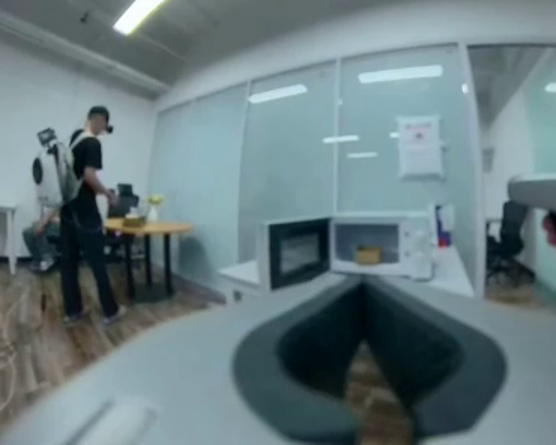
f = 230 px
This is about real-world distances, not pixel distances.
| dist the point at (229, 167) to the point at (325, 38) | 1.65 m |
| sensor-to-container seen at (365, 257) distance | 0.89 m |
